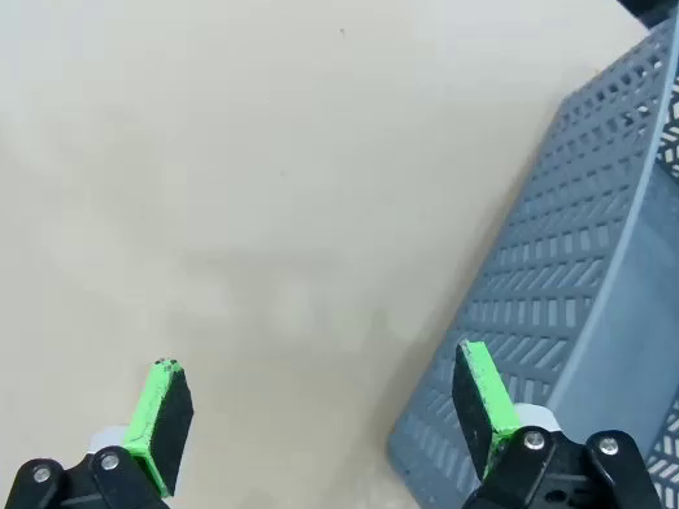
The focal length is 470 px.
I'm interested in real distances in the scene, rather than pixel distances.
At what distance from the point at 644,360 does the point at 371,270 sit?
214 millimetres

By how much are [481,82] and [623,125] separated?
10.9 centimetres

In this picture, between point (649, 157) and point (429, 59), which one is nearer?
point (649, 157)

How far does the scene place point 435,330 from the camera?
25.8cm

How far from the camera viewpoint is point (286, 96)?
254 millimetres

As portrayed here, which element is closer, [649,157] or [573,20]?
[649,157]

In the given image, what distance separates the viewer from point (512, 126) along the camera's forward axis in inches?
10.97

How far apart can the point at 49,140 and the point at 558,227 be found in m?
0.271

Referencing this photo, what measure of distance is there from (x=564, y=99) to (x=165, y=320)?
287 millimetres

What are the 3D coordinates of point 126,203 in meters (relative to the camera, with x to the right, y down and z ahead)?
(-0.113, -0.027, 0.234)

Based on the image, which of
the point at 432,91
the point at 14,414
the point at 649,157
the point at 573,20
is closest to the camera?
the point at 649,157

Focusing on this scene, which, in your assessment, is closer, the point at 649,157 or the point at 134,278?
the point at 649,157

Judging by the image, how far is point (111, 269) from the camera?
0.753 ft

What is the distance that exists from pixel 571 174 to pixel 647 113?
5.4 cm

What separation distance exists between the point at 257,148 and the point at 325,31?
0.085 m

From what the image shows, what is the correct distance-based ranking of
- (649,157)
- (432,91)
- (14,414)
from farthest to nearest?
(432,91) > (14,414) > (649,157)

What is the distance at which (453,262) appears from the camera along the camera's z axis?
263 mm

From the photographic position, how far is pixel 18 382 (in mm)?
214

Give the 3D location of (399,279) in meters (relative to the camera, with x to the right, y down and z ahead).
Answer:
(0.032, 0.014, 0.256)

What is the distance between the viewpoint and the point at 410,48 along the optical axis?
27.1cm

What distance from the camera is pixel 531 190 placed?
0.261m

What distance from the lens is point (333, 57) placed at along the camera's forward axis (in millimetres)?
261

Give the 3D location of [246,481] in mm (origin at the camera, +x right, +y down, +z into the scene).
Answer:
(-50, 122, 232)
